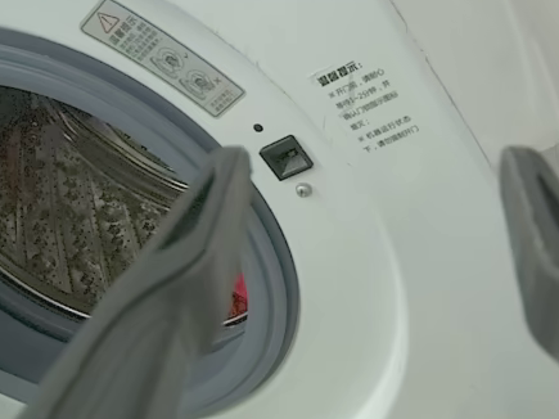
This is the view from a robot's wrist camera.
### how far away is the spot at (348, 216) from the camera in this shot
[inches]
14.0 in.

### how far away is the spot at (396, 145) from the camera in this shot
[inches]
11.7 in.

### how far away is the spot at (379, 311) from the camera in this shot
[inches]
15.5 in.

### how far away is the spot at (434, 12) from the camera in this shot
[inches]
12.5 in.

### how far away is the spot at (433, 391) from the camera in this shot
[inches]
15.9 in.

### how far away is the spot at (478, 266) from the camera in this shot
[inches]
13.1 in.

